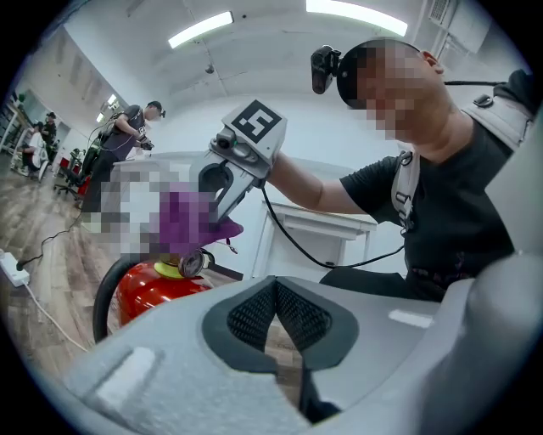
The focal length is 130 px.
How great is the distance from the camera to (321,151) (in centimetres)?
137.7

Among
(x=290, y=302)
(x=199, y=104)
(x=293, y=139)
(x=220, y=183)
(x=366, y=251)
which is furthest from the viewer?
(x=199, y=104)

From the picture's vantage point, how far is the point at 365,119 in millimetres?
1450

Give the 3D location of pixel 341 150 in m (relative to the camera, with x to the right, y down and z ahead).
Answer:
(0.823, -0.760, 1.350)

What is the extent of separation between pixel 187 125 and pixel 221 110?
740 mm

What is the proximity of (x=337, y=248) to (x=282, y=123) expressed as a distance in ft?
4.205

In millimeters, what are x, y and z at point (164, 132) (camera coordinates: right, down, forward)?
(-2412, -1813, 2040)

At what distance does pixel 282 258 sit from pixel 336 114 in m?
2.141

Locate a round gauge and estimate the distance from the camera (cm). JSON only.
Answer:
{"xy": [191, 262], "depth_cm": 13.8}

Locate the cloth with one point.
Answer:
[191,219]

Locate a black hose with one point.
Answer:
[100, 301]

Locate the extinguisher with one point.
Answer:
(143, 293)

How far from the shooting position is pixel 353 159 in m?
1.300

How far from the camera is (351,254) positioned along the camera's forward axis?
3.726 feet

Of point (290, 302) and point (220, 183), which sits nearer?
point (290, 302)

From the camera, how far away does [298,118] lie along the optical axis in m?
1.571

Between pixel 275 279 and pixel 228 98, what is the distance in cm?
311.2

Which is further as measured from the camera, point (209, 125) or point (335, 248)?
point (209, 125)

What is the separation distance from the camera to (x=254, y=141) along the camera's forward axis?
0.151 metres

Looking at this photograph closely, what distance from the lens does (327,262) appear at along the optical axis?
1145mm

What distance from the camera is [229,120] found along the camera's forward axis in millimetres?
146
